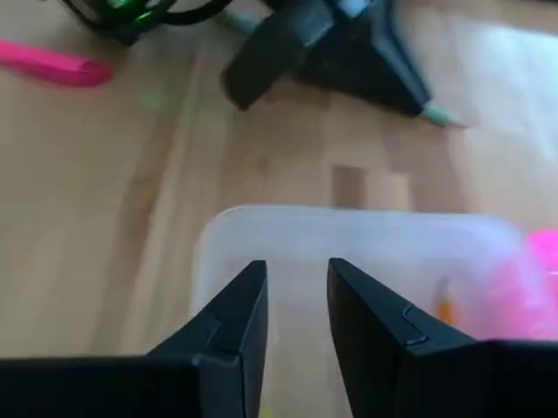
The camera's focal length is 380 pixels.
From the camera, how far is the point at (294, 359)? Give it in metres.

0.154 m

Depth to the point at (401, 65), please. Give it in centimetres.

21.8 cm

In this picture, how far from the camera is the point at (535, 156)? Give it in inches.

9.5 in

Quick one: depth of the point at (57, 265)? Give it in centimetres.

15.6 cm

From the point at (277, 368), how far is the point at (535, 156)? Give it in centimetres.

20.6 cm

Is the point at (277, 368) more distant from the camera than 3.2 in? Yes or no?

yes

